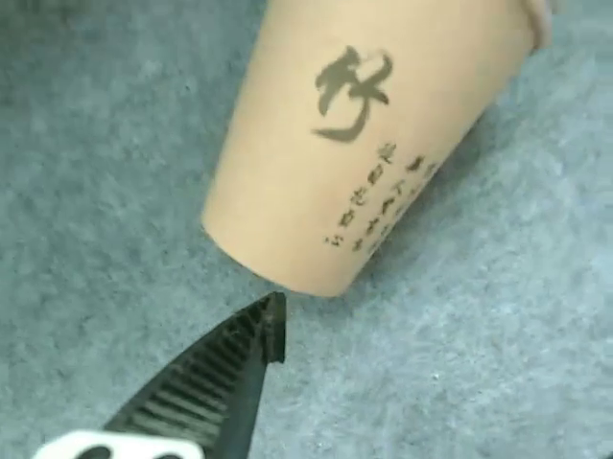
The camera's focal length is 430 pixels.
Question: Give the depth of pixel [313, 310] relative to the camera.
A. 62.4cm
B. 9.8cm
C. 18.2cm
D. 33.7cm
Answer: C.

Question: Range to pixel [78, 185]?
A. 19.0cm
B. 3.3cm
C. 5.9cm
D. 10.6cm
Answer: A.

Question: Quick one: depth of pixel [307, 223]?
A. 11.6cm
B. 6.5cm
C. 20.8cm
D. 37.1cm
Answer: A.

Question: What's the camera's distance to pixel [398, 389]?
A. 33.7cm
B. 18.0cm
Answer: B.

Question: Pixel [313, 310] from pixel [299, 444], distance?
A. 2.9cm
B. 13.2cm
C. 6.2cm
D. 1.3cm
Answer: C.

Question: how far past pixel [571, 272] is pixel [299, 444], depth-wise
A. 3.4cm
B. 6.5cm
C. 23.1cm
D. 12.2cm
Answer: A.

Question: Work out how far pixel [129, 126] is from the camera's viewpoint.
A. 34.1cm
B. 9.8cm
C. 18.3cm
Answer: C.

